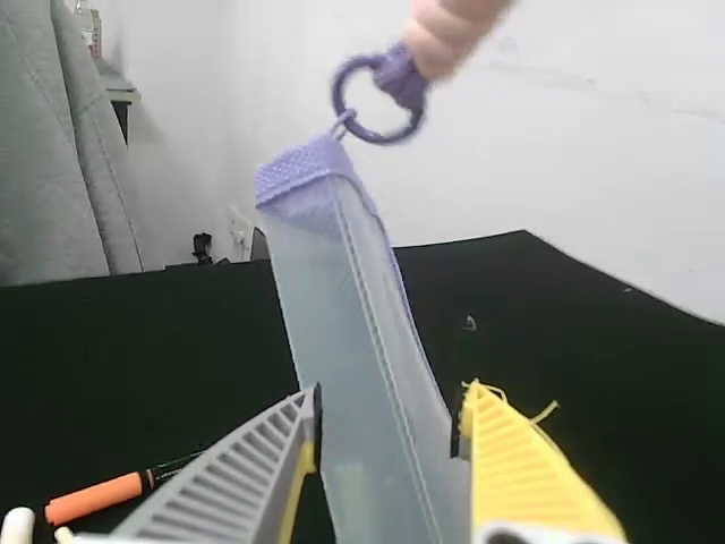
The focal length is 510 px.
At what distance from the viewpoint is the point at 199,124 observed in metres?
1.696

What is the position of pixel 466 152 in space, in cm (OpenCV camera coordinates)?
(20.6, -20.4, 91.7)

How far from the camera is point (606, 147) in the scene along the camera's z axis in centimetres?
70.6

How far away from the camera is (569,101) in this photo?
74.2cm

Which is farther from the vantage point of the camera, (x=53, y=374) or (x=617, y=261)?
(x=617, y=261)

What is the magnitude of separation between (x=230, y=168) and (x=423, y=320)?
4.801ft

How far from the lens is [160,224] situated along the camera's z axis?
180.6 cm

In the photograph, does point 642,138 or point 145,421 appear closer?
point 145,421

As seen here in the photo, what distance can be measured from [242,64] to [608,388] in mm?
1510

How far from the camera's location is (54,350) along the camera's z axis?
13.95 inches

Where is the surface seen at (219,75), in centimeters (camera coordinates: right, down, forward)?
(-41.7, -60.9, 164.3)

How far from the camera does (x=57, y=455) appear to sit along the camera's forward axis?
286 millimetres

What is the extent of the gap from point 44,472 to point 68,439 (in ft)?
0.076

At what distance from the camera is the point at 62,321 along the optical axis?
0.382 metres

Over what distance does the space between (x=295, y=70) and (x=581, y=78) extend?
84.5cm

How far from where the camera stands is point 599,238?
0.732m

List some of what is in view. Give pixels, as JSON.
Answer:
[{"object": "purple ring", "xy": [374, 96]}, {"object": "pouch", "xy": [339, 285]}, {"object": "orange marker", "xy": [102, 494]}]
